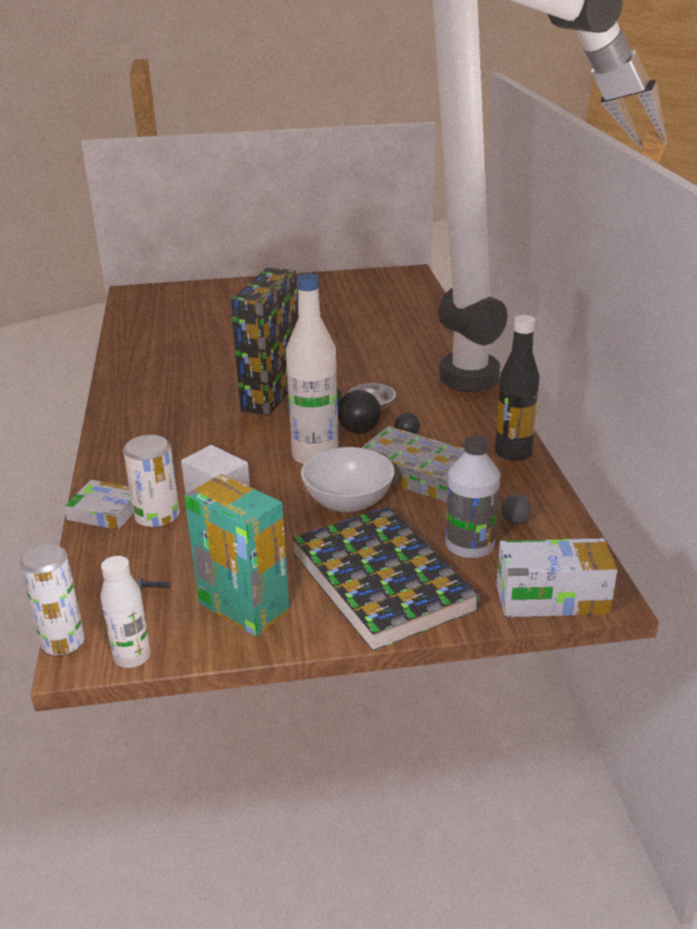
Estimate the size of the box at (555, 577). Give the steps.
Physical size ≈ 14.4 cm
Edges: (497, 579), (615, 576)
Apparent size = √((615 − 497)² + (579 − 576)²) = 118 px
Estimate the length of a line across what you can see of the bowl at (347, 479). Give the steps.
Physical size ≈ 13.1 cm
Edges: (303, 479), (391, 479)
Apparent size = 391 − 303 = 88 px
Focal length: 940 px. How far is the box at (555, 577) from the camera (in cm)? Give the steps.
Depth = focal length × physical size / apparent size = 940 × 14.4 / 118 = 114.7 cm
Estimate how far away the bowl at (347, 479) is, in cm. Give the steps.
Depth = focal length × physical size / apparent size = 940 × 13.1 / 88 = 139.9 cm
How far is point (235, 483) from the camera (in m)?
1.145
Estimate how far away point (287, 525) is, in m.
1.358
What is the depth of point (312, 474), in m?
1.416
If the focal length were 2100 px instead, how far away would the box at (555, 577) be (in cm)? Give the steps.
Depth = focal length × physical size / apparent size = 2100 × 14.4 / 118 = 256.3 cm
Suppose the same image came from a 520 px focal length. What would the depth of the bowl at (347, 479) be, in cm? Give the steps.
Depth = focal length × physical size / apparent size = 520 × 13.1 / 88 = 77.4 cm
